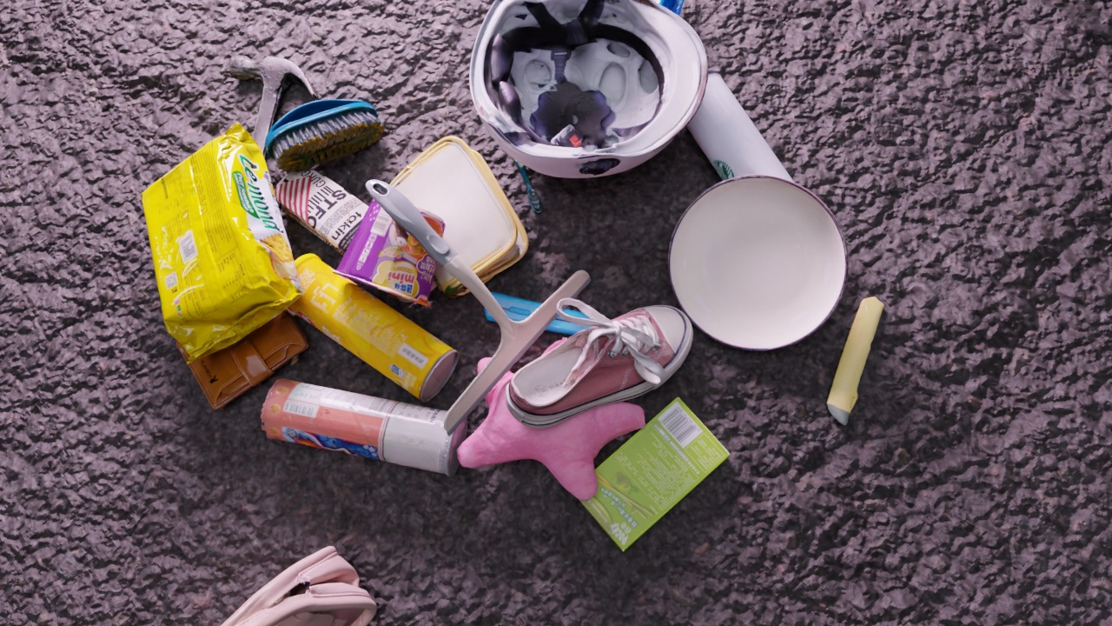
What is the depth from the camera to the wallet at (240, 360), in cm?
93.7
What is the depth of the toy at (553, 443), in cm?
86.8
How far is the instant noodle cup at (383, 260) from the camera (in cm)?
87.9
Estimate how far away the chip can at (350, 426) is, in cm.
88.0
